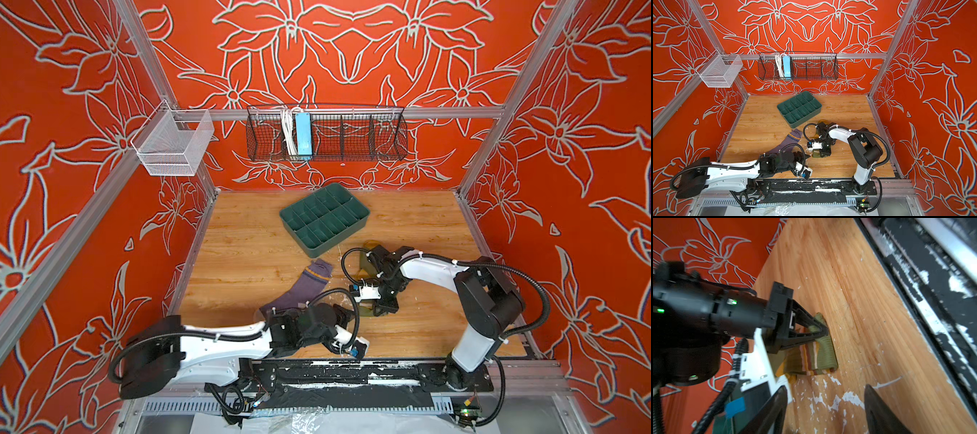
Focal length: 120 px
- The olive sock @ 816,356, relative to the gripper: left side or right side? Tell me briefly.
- From the hand's current position, the olive sock @ 816,356 is to the left.
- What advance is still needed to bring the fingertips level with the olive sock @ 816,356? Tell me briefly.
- The approach-axis offset between the TCP and the olive sock @ 816,356 is 111 mm.
